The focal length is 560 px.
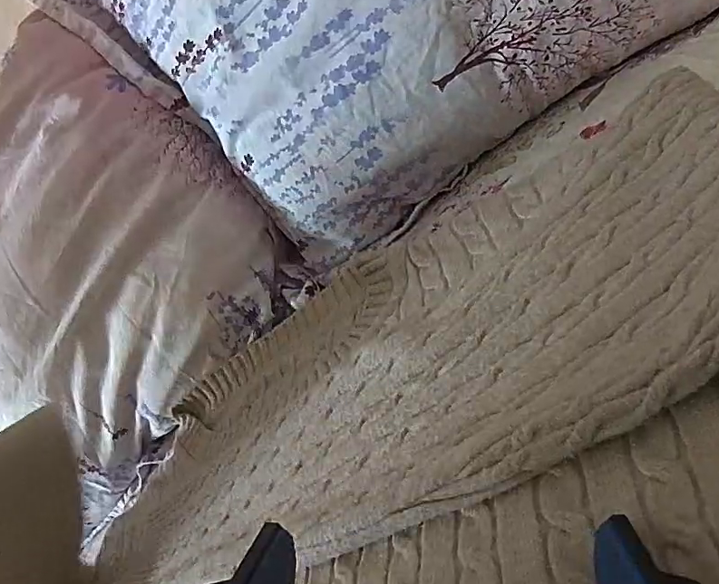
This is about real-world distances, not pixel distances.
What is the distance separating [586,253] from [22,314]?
0.393 meters

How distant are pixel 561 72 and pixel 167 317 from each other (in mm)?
296

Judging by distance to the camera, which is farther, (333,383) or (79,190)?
(79,190)

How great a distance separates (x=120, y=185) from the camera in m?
0.371

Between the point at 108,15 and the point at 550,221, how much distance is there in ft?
1.175

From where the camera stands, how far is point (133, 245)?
37.5 centimetres

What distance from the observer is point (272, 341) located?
14.30 inches

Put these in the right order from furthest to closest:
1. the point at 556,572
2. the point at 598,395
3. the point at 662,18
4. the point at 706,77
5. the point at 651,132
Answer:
the point at 662,18
the point at 706,77
the point at 651,132
the point at 598,395
the point at 556,572

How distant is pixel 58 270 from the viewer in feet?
1.226

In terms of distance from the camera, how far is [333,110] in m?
0.324

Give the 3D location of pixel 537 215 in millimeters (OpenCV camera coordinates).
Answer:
(76, -35, 234)

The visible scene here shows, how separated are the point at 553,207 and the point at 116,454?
386mm

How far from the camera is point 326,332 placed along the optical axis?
32.8 cm

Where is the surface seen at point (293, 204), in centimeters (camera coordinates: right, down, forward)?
(-4.4, -5.8, 36.2)

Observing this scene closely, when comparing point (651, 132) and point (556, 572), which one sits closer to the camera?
point (556, 572)

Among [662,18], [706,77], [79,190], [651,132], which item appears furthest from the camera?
[79,190]

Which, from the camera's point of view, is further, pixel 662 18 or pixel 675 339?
pixel 662 18

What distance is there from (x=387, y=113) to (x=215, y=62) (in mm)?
119

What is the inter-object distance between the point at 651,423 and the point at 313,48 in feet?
0.900

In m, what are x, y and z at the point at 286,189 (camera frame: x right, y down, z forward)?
(-0.047, -0.067, 0.356)

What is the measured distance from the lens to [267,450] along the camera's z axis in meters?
0.288

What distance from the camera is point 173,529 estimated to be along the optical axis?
1.022ft

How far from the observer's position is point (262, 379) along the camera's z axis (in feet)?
1.161
